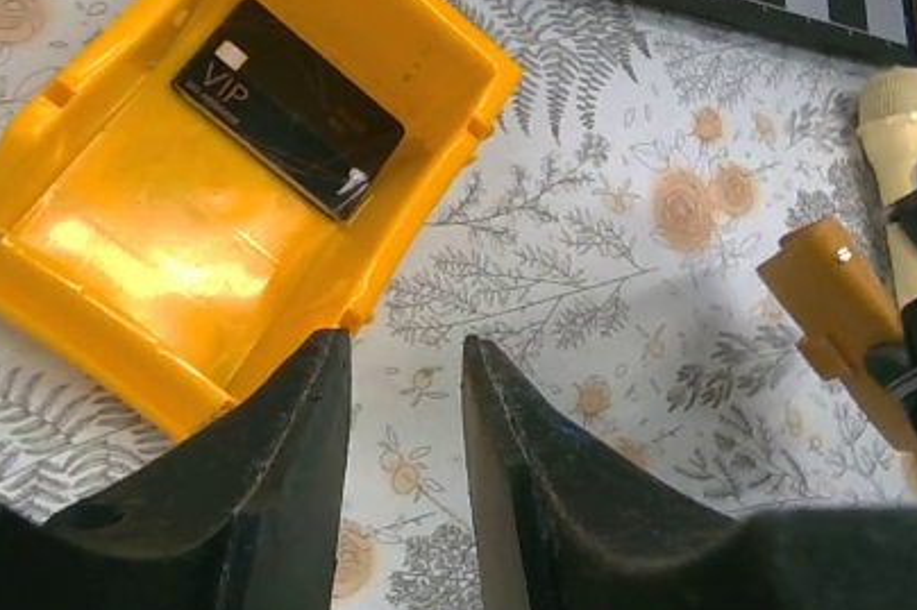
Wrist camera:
**Suppose the robot wants the black credit card at (289, 107) to leave its view as fast as possible. Should it rotate the camera left or right?**
right

**If this photo were printed as a transparency, would the yellow bin at (137, 241) appear on the right or left when viewed face-down?**
right

